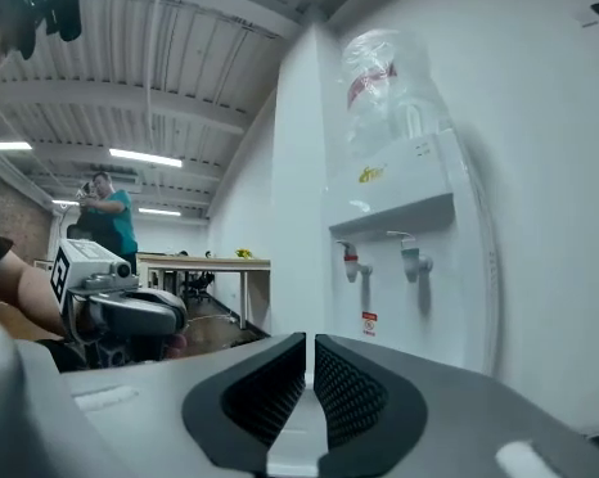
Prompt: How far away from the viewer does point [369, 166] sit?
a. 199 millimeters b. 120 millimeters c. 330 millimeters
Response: c.

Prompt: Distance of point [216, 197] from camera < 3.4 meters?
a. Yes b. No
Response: b.

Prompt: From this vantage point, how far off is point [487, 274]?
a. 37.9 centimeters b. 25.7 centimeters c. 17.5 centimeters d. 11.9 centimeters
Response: c.

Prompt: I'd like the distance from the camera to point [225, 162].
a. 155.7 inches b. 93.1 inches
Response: a.

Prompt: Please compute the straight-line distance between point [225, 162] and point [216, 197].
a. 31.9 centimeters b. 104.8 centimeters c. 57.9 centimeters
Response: b.

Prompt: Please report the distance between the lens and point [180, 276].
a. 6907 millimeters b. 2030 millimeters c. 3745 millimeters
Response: c.

